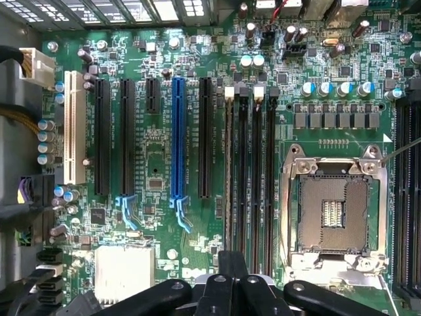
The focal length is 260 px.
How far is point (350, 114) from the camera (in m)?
0.19
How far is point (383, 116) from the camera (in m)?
0.19
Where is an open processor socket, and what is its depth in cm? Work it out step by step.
Pixel: (332, 213)
Edges: (334, 284), (335, 158)
Apparent size = √((335 − 334)² + (284 − 158)²) = 126 px
True size ≈ 9.2 cm
Distance from the camera = focal length × true size ÷ apparent size = 260 × 9.2 ÷ 126 = 19.0 cm
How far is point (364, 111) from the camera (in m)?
0.19
